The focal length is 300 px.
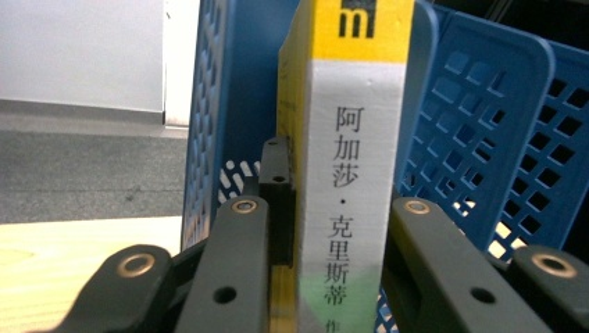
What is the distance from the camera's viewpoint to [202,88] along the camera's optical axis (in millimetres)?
154

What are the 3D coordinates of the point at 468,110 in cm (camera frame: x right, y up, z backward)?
(11.3, 3.7, -19.5)

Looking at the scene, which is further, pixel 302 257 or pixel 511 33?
pixel 511 33

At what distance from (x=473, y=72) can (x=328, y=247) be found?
182mm

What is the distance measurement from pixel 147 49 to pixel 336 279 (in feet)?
5.048

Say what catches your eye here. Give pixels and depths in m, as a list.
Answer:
- blue file rack (479, 139): 0.184 m

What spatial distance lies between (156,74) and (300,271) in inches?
61.46

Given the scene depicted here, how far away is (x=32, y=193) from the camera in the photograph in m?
1.036

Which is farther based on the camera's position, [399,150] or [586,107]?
[586,107]

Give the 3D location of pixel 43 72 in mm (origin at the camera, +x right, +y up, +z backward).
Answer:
(-1075, 403, -1281)

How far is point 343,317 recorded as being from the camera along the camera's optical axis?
72 mm

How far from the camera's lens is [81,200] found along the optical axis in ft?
3.481

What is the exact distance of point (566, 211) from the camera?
0.686 feet

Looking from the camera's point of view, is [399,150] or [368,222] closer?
[368,222]

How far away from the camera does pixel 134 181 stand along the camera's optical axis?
1.200 metres

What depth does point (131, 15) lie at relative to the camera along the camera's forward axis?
4.112ft

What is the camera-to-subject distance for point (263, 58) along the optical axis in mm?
176

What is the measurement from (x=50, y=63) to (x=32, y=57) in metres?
0.059
